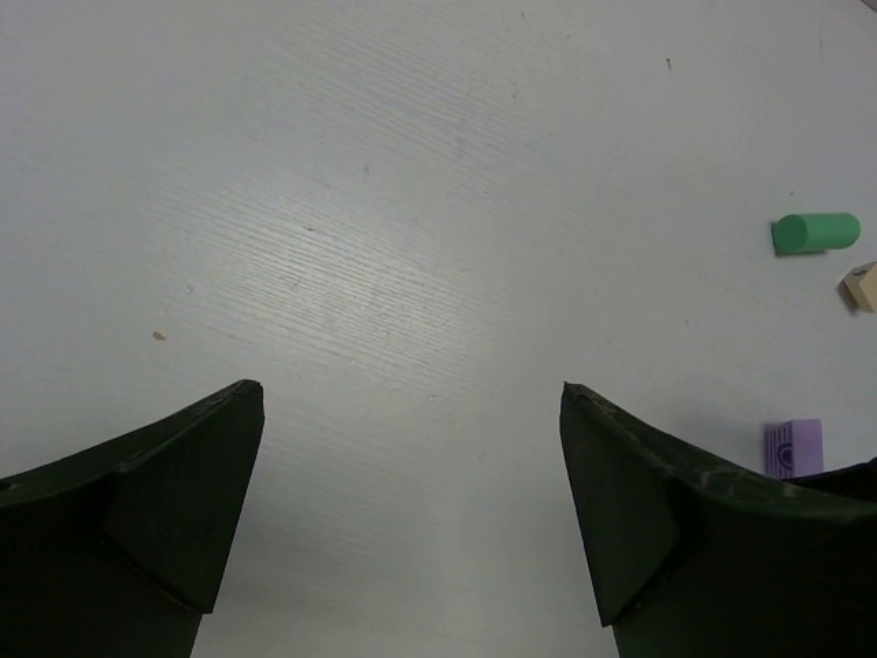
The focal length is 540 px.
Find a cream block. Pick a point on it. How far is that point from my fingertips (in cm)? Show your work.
Where the fingertips would meet: at (408, 394), depth ~ 14.9 cm
Cream block: at (862, 285), depth ~ 43.6 cm
Forward = object depth - fingertip depth = 43.6 - 14.9 = 28.7 cm
Right of the fingertips ~ 36.1 cm
Down from the fingertips ~ -5.6 cm
Distance = sqrt(forward**2 + right**2 + down**2) = sqrt(28.7**2 + 36.1**2 + (-5.6)**2) = 46.5 cm
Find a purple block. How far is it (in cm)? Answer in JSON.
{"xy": [794, 448], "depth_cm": 39.0}
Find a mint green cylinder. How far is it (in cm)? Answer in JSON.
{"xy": [814, 232], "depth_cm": 40.7}
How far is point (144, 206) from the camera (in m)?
0.287
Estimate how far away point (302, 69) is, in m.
0.319
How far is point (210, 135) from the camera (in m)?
0.300
